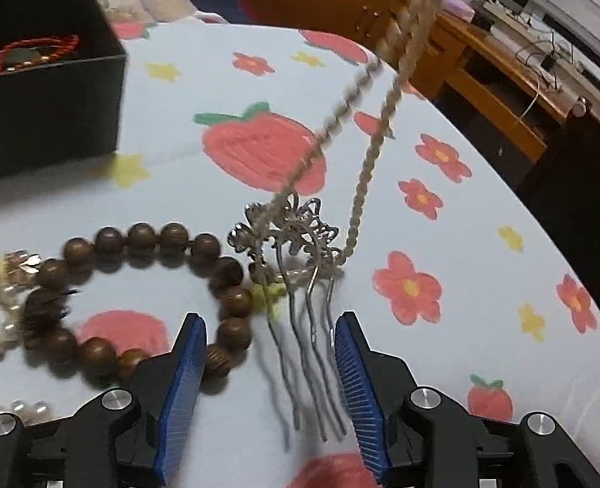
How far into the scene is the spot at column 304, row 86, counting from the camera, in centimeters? 29.7 cm
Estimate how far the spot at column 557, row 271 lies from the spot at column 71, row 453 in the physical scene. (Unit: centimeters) 34.6 cm
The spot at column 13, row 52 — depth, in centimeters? 17.3 cm
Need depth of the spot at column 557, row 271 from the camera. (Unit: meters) 0.285 m
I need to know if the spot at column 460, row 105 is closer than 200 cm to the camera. Yes
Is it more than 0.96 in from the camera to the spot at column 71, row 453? Yes
